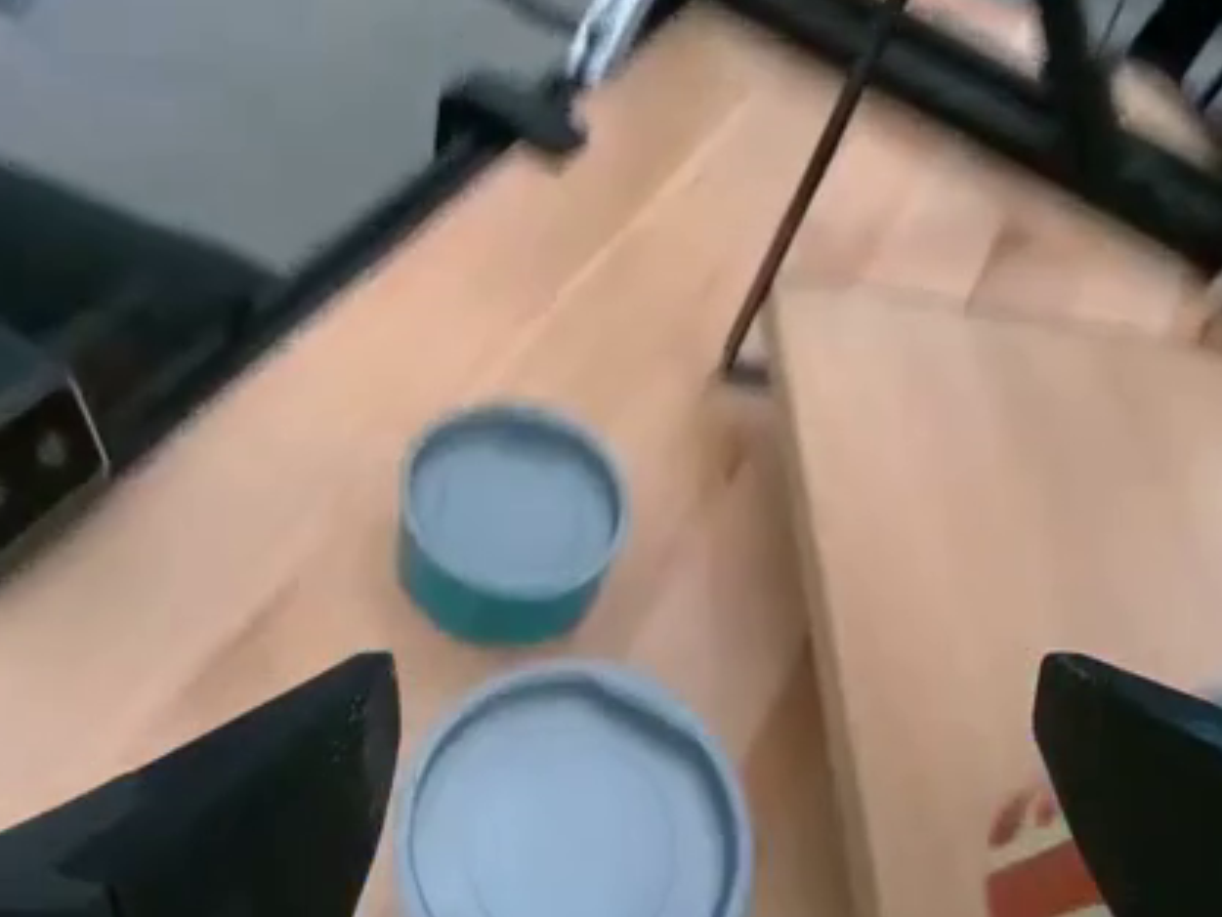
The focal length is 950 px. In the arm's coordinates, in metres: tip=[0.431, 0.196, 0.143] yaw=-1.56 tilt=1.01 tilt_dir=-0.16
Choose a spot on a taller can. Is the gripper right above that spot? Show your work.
Taller can: pixel (567, 827)
Going straight down, the gripper lands at: (596, 866)
Error right in the picture ≈ -0.005 m
Error up in the picture ≈ 0.006 m
Picture right, in the arm's axes = (cos(yaw), sin(yaw)) = (cos(-1.56), sin(-1.56)) = (0.011, -1.000)
Picture up, in the arm's axes = (-sin(yaw), cos(yaw)) = (1.000, 0.011)
Move = error right × picture right + error up × picture up = -0.005 × (0.011, -1.000) + 0.006 × (1.000, 0.011) = (0.006, 0.005) m
Target = tip + move = (0.431, 0.196) + (0.006, 0.005) = (0.437, 0.201) m
Length of the move = √(0.006² + 0.005²) = 0.008 m
Lined up (within 0.02 m)? 0.008 < 0.02, so yes
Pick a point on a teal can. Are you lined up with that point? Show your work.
Teal can: pixel (511, 520)
Going straight down, the gripper lands at: (596, 866)
Error right in the picture ≈ -0.017 m
Error up in the picture ≈ 0.105 m
Picture right, in the arm's axes = (cos(yaw), sin(yaw)) = (cos(-1.56), sin(-1.56)) = (0.011, -1.000)
Picture up, in the arm's axes = (-sin(yaw), cos(yaw)) = (1.000, 0.011)
Move = error right × picture right + error up × picture up = -0.017 × (0.011, -1.000) + 0.105 × (1.000, 0.011) = (0.105, 0.018) m
Target = tip + move = (0.431, 0.196) + (0.105, 0.018) = (0.536, 0.214) m
Length of the move = √(0.105² + 0.018²) = 0.107 m
Lined up (within 0.02 m)? 0.107 ≥ 0.02, so no
